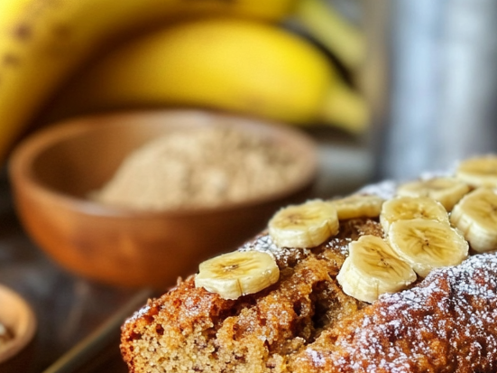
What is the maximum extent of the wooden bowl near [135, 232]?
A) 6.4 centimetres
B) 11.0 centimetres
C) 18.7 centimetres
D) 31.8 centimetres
B)
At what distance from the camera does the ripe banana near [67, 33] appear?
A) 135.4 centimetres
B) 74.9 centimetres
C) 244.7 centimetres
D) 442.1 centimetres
B)
